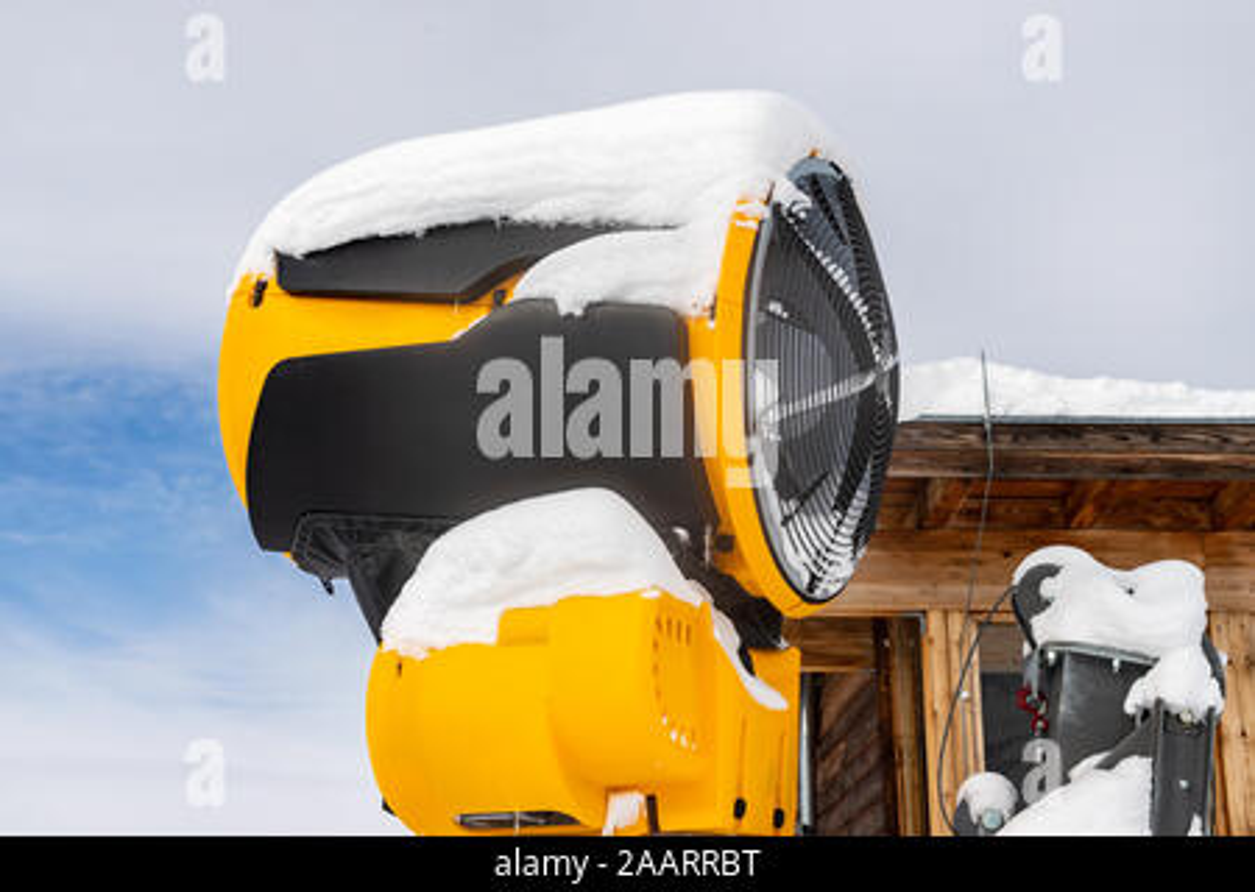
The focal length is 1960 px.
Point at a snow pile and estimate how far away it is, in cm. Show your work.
Location: (573, 188)
Edge pixels: (260, 227), (829, 154)
Apparent span = √((829 − 260)² + (227 − 154)²) = 574 px
Actual span ≈ 134.3 cm
Distance = focal length × actual span ÷ apparent span = 1960 × 134.3 ÷ 574 = 458.6 cm
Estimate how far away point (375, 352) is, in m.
4.589
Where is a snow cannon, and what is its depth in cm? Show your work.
Location: (559, 388)
Edge pixels: (436, 829), (670, 98)
Apparent span = √((670 − 436)² + (829 − 98)²) = 768 px
Actual span ≈ 178.4 cm
Distance = focal length × actual span ÷ apparent span = 1960 × 178.4 ÷ 768 = 455.3 cm
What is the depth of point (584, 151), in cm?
462.6
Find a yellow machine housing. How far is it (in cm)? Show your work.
Location: (575, 648)
Edge pixels: (257, 274), (704, 832)
Apparent span = √((704 − 257)² + (832 − 274)²) = 715 px
Actual span ≈ 156.2 cm
Distance = focal length × actual span ÷ apparent span = 1960 × 156.2 ÷ 715 = 428.2 cm
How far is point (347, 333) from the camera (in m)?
4.673
